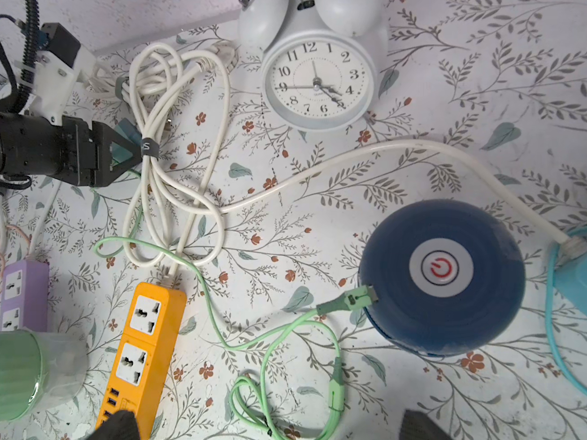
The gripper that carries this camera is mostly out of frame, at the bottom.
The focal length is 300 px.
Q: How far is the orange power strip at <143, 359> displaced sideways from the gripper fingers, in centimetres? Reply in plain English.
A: Measured sideways from the fingers, the position of the orange power strip at <143, 359> is 13.7 cm left.
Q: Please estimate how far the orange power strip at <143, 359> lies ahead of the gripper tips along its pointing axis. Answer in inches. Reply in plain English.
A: Along the tool axis, the orange power strip at <143, 359> sits beyond the tool tip by 7.1 in.
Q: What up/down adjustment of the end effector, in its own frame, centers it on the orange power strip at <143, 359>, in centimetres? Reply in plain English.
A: In the gripper frame, the vertical correction needed to align with the orange power strip at <143, 359> is 14.5 cm down.
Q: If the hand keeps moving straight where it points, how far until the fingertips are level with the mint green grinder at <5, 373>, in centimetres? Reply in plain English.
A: The fingertips would draw level with the mint green grinder at <5, 373> after a forward move of 15.3 cm.
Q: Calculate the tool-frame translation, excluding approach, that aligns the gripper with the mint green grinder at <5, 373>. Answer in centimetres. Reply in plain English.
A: The sideways and vertical offset from the gripper's axis to the mint green grinder at <5, 373> is 26.2 cm left and 13.8 cm down.
